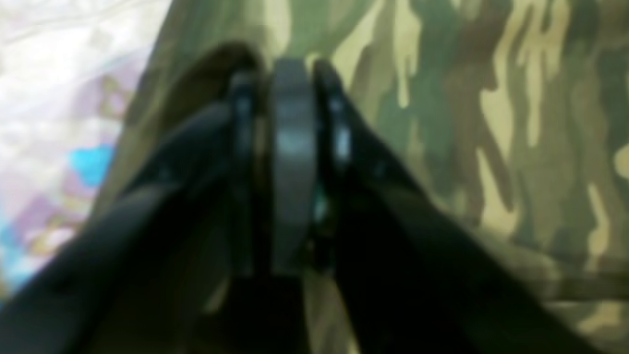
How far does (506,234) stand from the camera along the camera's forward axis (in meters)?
0.198

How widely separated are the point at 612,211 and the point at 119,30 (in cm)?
20.7

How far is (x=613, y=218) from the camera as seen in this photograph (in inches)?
8.43

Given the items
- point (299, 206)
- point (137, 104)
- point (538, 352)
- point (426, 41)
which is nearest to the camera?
point (538, 352)

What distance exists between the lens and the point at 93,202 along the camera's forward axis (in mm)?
157

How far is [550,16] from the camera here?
0.733ft

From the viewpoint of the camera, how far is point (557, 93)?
217mm

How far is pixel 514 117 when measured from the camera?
0.685 feet

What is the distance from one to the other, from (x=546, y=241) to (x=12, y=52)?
0.673 ft

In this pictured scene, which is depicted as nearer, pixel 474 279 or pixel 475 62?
pixel 474 279

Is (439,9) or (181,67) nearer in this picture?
(181,67)

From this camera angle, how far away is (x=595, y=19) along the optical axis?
231 mm

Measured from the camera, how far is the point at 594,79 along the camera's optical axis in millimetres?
226

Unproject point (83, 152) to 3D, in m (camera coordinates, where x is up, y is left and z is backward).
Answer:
(0.008, 0.075, -0.159)

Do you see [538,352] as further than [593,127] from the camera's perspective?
No

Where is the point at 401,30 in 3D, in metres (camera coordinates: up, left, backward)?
(0.059, -0.035, -0.199)

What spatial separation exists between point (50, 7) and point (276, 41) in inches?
3.12

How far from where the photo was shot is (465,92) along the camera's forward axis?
0.666 ft

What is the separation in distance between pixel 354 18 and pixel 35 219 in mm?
133

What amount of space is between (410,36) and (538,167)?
74 mm

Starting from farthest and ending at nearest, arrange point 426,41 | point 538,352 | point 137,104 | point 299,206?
point 426,41 → point 137,104 → point 299,206 → point 538,352

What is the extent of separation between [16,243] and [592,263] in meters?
0.208

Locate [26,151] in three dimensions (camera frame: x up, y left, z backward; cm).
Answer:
(0.8, 9.1, -15.4)
